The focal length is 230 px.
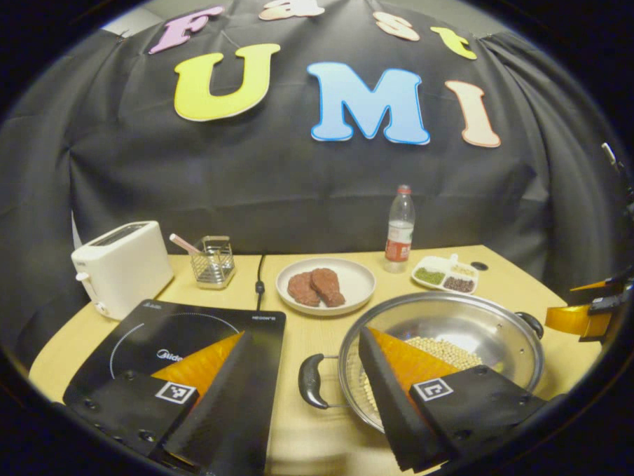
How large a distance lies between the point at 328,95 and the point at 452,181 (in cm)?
49.9

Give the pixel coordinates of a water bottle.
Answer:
(399, 230)

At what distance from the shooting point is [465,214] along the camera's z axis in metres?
0.654

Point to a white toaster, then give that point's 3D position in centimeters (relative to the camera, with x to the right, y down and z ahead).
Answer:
(122, 265), at (-38.0, 6.3, 31.3)

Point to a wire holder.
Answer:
[211,261]

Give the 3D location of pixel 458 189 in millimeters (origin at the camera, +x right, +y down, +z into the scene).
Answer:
(479, -181, 629)

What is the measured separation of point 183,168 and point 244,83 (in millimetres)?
349

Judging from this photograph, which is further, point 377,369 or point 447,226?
point 447,226

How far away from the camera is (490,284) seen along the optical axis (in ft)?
1.419

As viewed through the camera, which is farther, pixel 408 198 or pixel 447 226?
pixel 447 226

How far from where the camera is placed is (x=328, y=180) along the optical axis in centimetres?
62.9

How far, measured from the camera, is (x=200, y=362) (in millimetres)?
93

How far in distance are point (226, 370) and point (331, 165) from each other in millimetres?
617

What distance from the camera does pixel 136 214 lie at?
0.581 metres

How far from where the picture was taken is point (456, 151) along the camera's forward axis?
1.946ft

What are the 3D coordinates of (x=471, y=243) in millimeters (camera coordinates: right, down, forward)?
(587, 25, 700)

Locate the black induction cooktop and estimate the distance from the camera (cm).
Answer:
(168, 332), 25.7 cm

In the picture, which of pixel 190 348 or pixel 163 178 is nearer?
pixel 190 348

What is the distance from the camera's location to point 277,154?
23.17 inches

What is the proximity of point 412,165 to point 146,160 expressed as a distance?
837 millimetres

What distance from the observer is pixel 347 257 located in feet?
2.163

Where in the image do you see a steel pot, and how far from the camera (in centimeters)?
[455,316], 29.6 centimeters
